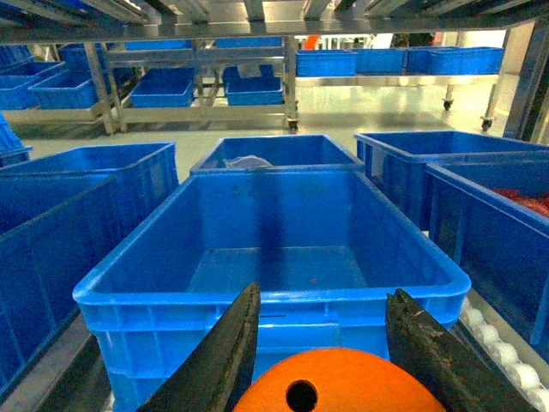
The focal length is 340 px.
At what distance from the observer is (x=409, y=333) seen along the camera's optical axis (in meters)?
0.080

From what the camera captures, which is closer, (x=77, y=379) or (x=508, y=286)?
(x=77, y=379)

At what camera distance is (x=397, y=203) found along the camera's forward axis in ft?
2.650

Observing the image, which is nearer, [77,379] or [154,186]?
[77,379]

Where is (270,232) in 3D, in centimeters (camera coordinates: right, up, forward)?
(-2.1, -3.8, 70.7)

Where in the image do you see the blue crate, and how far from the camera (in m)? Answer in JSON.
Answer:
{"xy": [275, 295], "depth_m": 0.273}

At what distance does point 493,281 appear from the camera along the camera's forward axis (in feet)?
1.725

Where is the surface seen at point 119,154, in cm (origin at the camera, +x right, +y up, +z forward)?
(-52.1, 19.3, 110.9)

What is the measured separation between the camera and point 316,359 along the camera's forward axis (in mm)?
70

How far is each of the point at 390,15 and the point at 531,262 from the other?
0.780 meters

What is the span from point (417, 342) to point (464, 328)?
52.5cm

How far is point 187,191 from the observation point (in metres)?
0.602

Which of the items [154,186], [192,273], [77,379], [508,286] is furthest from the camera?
[154,186]

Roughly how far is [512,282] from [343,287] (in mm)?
243

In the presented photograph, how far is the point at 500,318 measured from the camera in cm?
53.8

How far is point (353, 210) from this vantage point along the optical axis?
2.163 feet

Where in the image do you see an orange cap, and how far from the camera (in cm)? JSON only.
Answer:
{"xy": [339, 381], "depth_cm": 6.5}

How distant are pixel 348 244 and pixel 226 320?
63.9cm

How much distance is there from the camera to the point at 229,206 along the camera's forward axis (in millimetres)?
687
